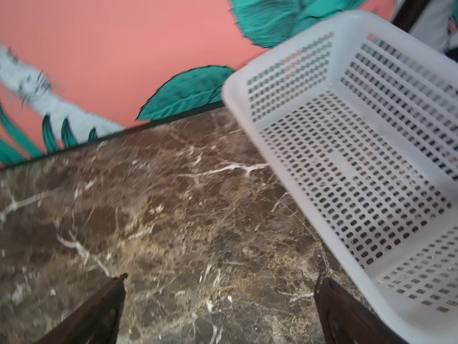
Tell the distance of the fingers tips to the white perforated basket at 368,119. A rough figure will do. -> around 16 in
